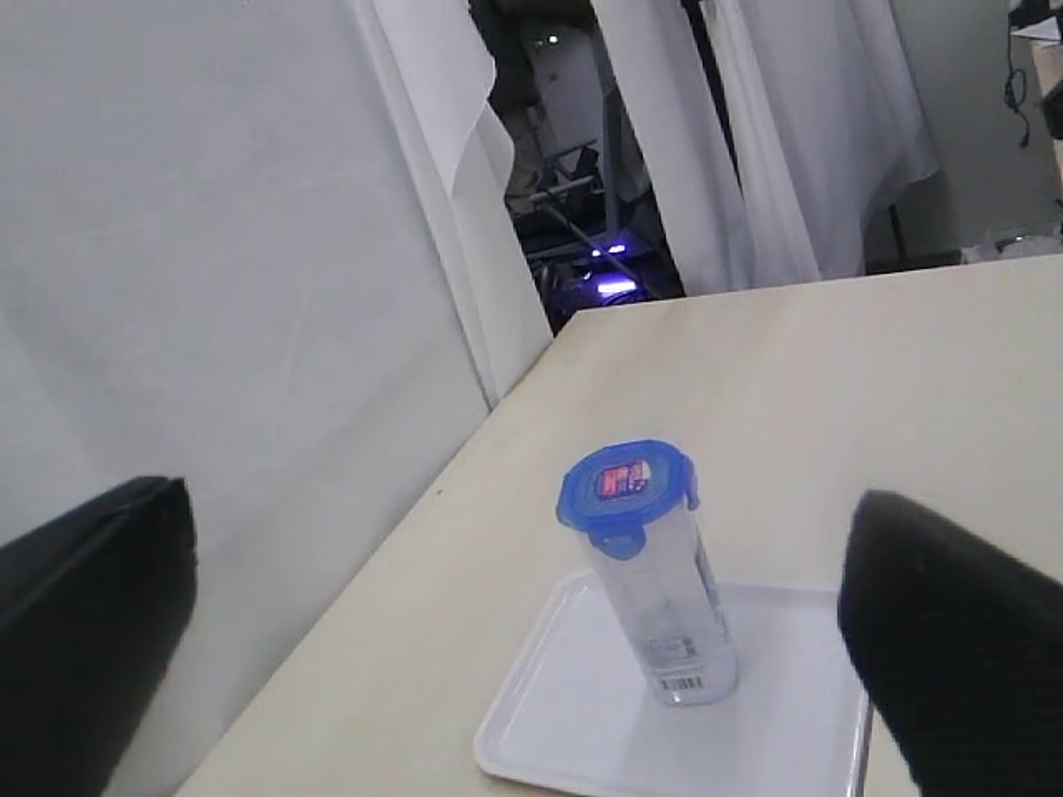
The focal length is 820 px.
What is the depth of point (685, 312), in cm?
112.5
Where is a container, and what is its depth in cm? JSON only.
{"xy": [668, 616], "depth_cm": 52.3}
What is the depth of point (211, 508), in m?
0.732
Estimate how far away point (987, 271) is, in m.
0.930
